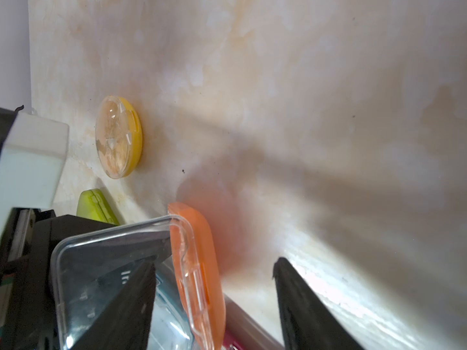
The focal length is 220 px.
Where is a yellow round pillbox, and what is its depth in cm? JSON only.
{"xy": [119, 137], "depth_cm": 20.6}
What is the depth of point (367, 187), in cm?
9.4
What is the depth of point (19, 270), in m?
0.117
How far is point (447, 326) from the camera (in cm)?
8.1
